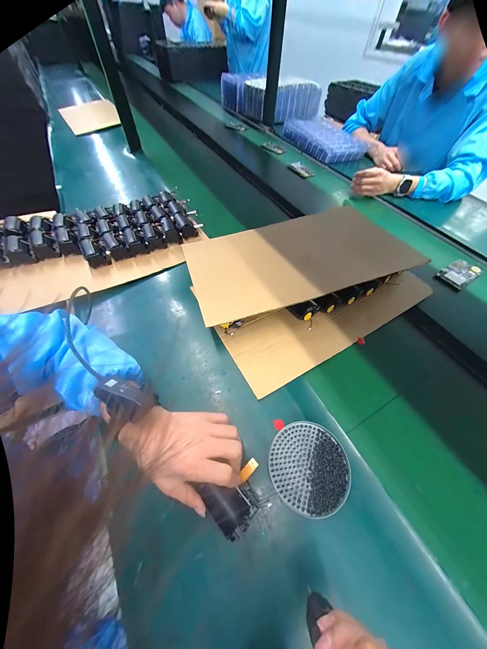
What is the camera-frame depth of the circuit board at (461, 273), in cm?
56.0
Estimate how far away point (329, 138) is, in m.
0.871
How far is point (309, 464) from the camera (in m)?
0.303
